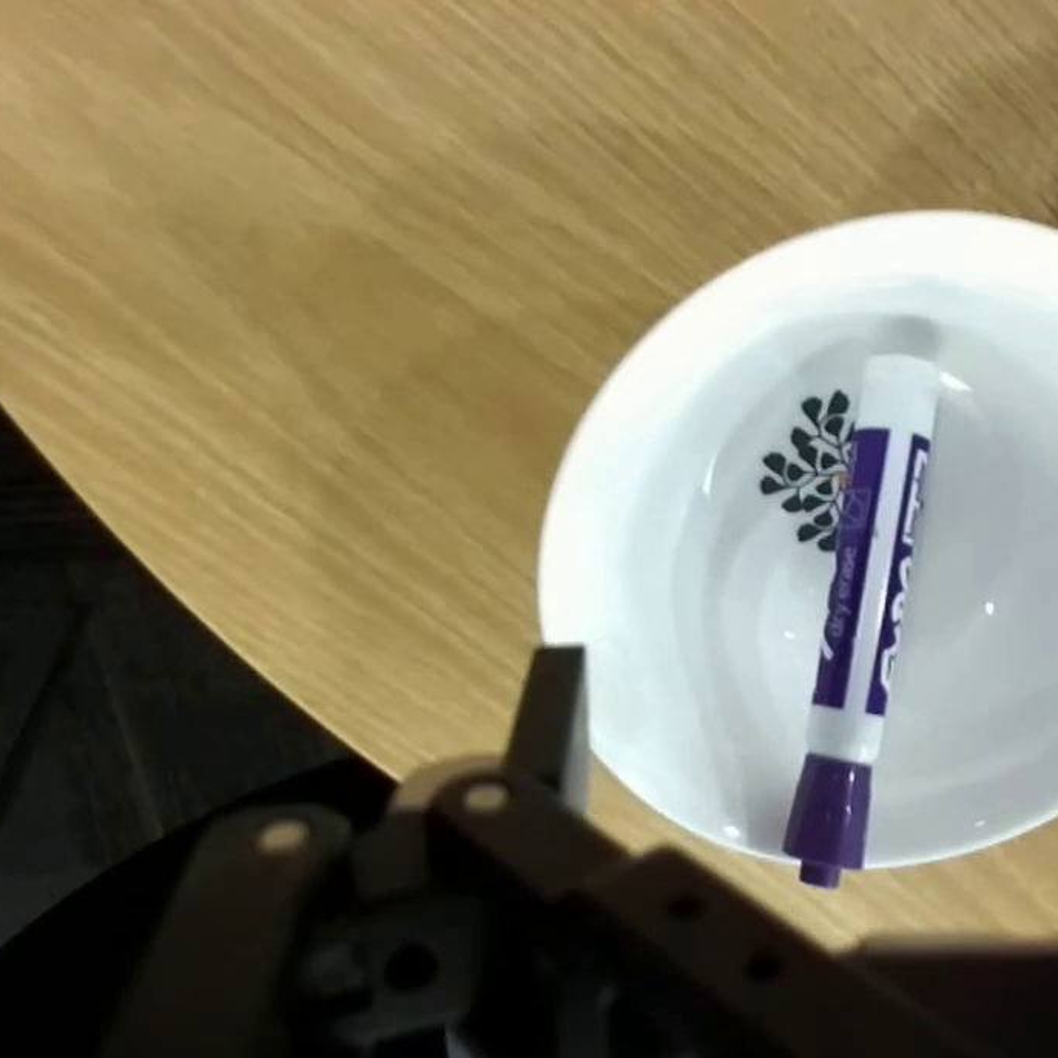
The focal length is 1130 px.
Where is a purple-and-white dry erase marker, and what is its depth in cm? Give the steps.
Location: (904, 380)
Edge pixels: (818, 886), (905, 353)
Size in the image = √((905 - 818)² + (886 - 353)²) = 540 px
True size ≈ 11.4 cm
Distance = focal length × true size / size in the image = 1130 × 11.4 / 540 = 23.9 cm
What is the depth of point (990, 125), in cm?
25.0
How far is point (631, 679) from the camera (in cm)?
23.5
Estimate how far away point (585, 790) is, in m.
0.14
